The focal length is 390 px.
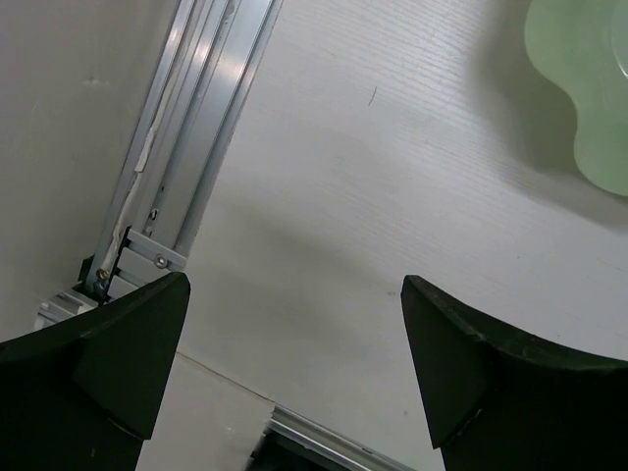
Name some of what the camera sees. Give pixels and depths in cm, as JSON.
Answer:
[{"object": "aluminium rail", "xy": [185, 128], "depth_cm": 29.7}]

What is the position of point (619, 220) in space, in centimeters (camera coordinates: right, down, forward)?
(20.8, -1.3, 25.2)

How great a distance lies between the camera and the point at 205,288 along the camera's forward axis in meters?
0.311

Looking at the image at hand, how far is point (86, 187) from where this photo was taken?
0.303 meters

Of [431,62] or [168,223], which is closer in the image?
[431,62]

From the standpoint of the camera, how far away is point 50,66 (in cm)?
22.2

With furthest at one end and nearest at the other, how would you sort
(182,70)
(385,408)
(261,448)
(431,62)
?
(261,448), (385,408), (182,70), (431,62)

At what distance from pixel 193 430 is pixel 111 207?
8.28 inches

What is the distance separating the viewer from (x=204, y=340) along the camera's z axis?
0.323 meters

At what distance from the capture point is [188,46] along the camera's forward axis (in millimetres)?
281

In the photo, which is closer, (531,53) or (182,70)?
(531,53)

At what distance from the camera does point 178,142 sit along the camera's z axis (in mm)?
302

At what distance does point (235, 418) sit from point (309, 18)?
1.038 feet

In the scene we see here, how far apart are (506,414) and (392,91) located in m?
0.225

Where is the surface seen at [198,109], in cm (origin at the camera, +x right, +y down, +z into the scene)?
(-8.2, -9.8, 29.0)

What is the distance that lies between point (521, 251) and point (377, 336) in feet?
0.394

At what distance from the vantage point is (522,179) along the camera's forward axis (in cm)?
25.5

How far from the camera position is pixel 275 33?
0.256 metres
